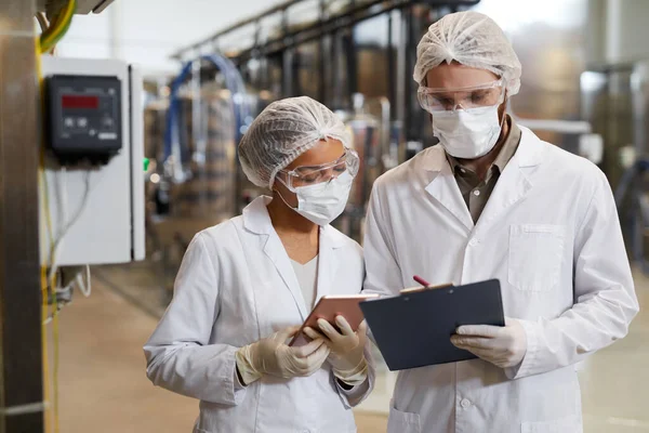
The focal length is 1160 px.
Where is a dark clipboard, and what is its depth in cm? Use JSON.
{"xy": [431, 323], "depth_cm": 199.4}
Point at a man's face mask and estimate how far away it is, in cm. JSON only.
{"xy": [465, 117], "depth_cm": 215.6}
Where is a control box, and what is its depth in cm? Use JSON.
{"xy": [82, 185], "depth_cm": 188.4}
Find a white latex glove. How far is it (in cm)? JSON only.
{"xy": [280, 357], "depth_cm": 203.0}
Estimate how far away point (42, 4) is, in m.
2.060
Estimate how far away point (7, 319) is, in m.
1.568
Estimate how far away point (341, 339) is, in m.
2.034
